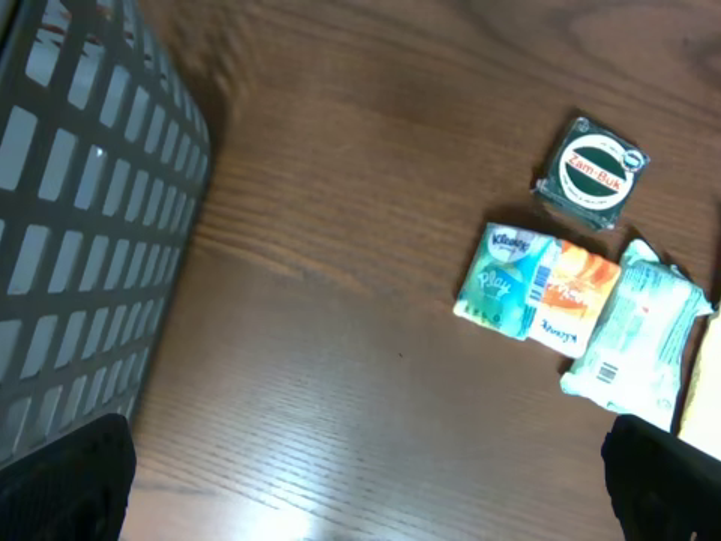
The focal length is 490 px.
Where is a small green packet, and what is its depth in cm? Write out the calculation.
Location: (595, 167)
Opposite edges: (570, 212), (615, 136)
Span in pixels = √((615 - 570)² + (212 - 136)²) = 88 px
Real span ≈ 6.5 cm
Distance from the camera = focal length · real span / span in pixels = 490 · 6.5 / 88 = 36.2 cm
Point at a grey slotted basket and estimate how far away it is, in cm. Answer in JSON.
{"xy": [24, 317], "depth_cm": 19.1}
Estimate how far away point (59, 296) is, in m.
0.212
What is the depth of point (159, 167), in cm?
28.3
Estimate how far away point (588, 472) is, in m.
0.375
